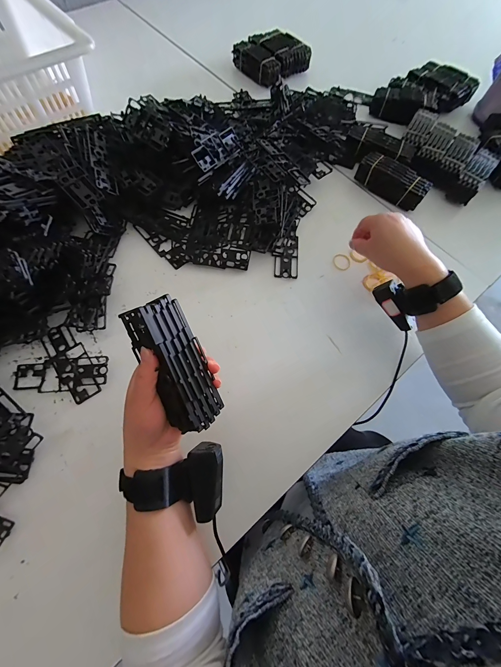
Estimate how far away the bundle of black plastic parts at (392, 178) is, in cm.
51.6
